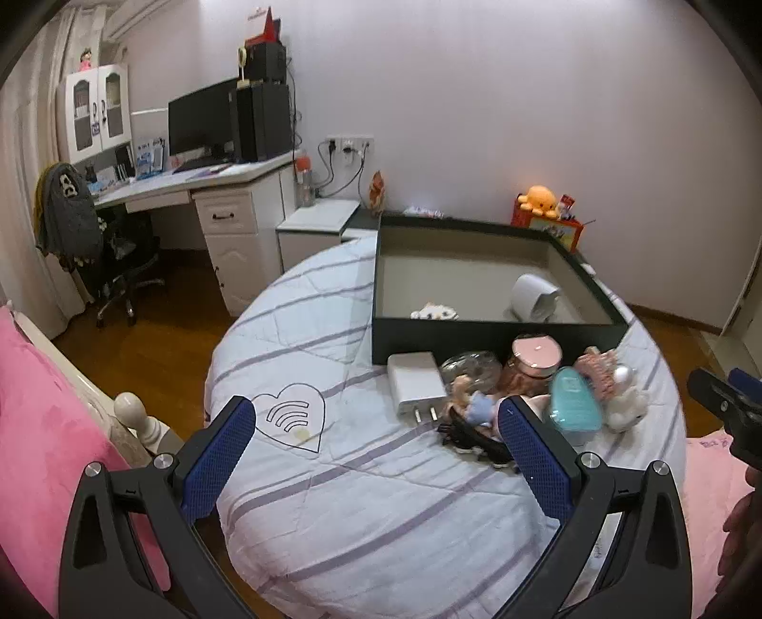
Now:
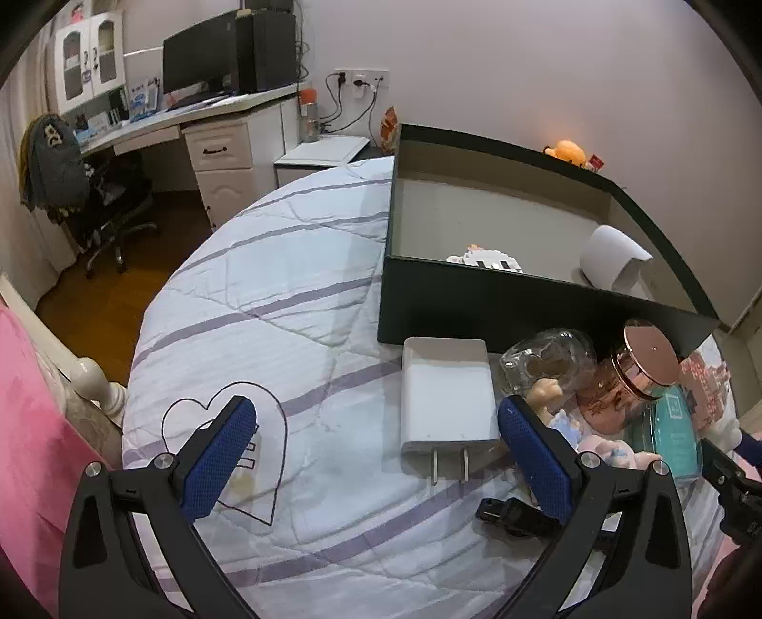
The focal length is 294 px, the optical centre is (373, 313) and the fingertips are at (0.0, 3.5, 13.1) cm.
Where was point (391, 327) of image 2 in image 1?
[378, 351]
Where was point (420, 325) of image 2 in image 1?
[397, 349]
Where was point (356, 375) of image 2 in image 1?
[360, 377]
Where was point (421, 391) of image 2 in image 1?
[401, 380]
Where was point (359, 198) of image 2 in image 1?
[355, 273]
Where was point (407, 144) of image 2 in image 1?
[387, 229]
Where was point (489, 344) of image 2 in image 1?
[438, 359]
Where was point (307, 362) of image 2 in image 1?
[332, 372]
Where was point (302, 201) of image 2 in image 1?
[317, 276]
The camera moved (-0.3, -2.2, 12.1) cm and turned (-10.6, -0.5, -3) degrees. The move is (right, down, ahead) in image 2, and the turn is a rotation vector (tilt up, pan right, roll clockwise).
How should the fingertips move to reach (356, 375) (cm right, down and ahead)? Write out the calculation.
Match in image 1: (360, 377)
Lens distortion: small
With the camera's turn undone = (360, 377) rotated by (10.6, 0.5, 3) degrees = (361, 321)
Parallax in y = 321 - 375 = -54 px
Pixels from centre = 321 - 313 = 8 px
Depth = (focal length * move down - pixels from centre * move ahead) / parallax = (294 * (-2.2) - 8 * 12.1) / (-54) = (-646.8 - 96.8) / (-54) = -743.6 / (-54) = 13.8 cm
Right of the camera = (x - centre x) * depth / focal length = (356 - 373) * 13.8 / 294 = -0.8 cm
Down from the camera = (y - centre y) * depth / focal length = (375 - 313) * 13.8 / 294 = 2.9 cm
From the fingertips = (right, down, depth) - fingertips = (-0.8, 2.9, 13.8) - (0.0, 3.5, 13.1) = (-0.8, -0.6, 0.7) cm
Is that point where the fingertips would close? maybe
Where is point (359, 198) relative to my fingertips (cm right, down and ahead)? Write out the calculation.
Match in image 1: (355, 273)
Lens distortion: too large to triangulate
Estimated depth ~ 24.9 cm
Right of the camera ~ -1.3 cm
Down from the camera ~ -10.3 cm
From the fingertips = (right, down, depth) - fingertips = (-1.3, -10.3, 24.9) - (0.0, 3.5, 13.1) = (-1.3, -13.8, 11.8) cm
Is that point where the fingertips would close? no
